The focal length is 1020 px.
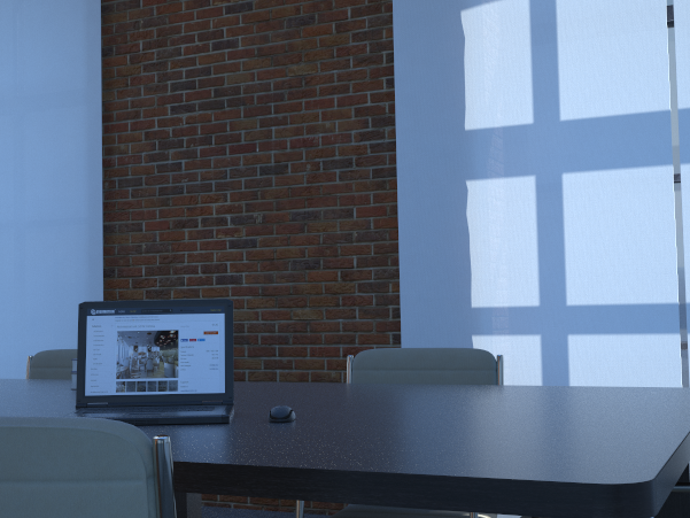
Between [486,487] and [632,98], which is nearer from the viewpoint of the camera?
[486,487]

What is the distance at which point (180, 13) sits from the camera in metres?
5.80

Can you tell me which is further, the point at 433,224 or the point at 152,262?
the point at 152,262

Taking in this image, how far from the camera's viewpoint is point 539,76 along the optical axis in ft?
16.1

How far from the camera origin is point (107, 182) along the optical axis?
595cm

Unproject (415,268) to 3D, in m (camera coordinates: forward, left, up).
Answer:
(5.11, -0.35, -0.05)

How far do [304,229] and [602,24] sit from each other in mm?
1803

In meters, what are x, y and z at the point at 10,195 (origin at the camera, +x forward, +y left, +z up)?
(6.14, 2.05, 0.39)

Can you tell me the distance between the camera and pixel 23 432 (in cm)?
126

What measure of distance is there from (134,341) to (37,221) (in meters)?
3.79

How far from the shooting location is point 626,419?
7.27ft

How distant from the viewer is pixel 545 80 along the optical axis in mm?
4896

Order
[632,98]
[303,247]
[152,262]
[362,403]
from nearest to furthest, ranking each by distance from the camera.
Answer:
[362,403] < [632,98] < [303,247] < [152,262]

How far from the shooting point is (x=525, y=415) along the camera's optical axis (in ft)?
7.67

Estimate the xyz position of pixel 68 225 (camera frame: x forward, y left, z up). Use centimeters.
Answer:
(596, 164, 20)

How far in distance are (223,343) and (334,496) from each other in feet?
3.39

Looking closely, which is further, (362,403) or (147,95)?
(147,95)

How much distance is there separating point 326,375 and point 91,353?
115 inches

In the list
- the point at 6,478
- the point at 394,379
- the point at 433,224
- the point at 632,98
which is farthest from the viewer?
the point at 433,224

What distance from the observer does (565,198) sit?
4840 mm

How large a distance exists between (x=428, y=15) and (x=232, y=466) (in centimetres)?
389

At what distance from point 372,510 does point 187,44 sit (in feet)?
10.9

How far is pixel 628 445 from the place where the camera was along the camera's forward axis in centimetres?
180
